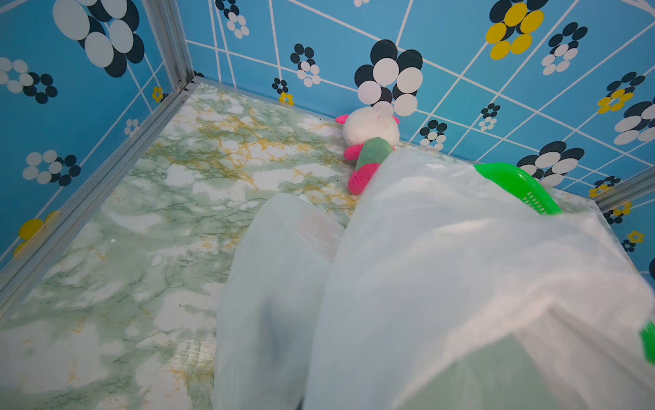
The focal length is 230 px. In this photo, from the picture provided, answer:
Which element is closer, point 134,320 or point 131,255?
point 134,320

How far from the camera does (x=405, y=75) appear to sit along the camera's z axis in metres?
0.498

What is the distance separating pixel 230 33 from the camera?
472 millimetres

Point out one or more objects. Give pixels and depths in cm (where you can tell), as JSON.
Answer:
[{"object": "plush doll", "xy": [369, 127], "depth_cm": 45.9}, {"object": "desk", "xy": [142, 212], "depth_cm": 33.9}, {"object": "thin white plastic bag", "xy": [442, 265]}]

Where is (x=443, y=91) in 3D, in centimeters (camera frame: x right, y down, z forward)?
(22.8, -20.6, 51.3)

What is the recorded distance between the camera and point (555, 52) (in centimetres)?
43.4

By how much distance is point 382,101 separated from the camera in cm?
54.7

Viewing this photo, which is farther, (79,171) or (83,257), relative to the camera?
(79,171)

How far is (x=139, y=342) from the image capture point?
266 millimetres

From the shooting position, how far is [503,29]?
0.417 meters

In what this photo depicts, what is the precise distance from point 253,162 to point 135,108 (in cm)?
25.5

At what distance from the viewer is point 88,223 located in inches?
12.39

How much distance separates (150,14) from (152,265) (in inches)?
16.82

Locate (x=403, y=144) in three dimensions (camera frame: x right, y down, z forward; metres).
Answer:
(0.163, -0.113, 0.604)

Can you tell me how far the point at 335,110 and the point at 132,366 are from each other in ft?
1.757

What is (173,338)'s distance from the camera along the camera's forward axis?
0.276 metres

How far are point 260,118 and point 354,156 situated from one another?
22.3 cm

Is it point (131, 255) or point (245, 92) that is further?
point (245, 92)
